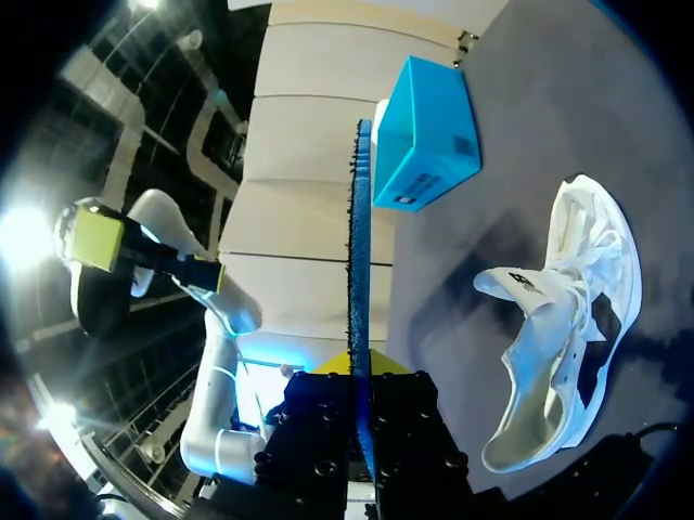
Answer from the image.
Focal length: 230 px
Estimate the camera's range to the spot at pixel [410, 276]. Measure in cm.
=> about 72.1cm
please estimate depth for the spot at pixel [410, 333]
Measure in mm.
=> about 671mm
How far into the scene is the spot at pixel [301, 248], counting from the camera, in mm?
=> about 1611mm
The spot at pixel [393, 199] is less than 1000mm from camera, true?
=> yes
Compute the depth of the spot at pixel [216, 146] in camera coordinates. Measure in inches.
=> about 168.0in
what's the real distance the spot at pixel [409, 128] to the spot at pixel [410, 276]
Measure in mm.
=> about 502mm
